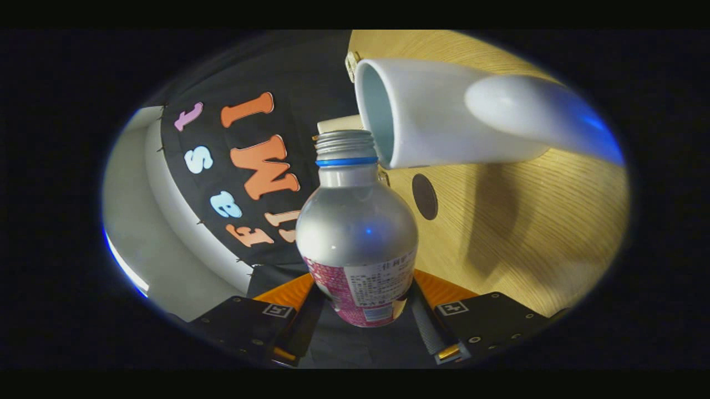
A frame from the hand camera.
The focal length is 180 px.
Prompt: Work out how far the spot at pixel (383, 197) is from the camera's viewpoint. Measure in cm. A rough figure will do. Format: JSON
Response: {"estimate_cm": 9}

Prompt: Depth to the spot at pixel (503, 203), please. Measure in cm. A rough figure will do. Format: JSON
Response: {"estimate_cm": 12}

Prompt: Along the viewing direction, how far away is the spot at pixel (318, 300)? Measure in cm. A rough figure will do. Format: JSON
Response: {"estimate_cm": 12}

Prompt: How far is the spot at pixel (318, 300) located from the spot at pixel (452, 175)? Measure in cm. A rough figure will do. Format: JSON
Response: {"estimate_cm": 20}

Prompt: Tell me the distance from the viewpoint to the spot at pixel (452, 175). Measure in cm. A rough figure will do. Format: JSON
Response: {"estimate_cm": 20}

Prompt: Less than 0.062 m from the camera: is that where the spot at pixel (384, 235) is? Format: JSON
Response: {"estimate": false}

